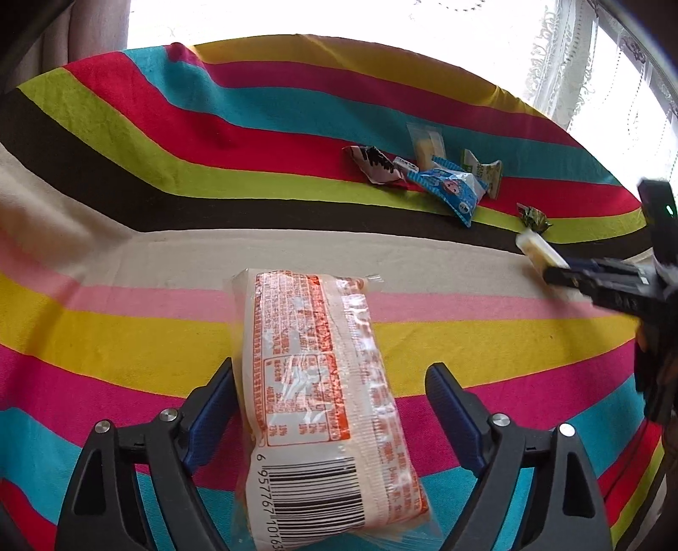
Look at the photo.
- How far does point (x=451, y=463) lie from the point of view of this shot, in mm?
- 99 mm
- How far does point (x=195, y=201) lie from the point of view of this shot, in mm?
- 200 mm
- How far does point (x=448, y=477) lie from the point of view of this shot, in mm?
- 94 mm
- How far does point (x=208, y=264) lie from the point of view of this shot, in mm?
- 159 mm
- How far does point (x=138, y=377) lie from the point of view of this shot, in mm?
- 104 mm
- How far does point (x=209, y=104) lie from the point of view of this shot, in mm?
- 210 mm
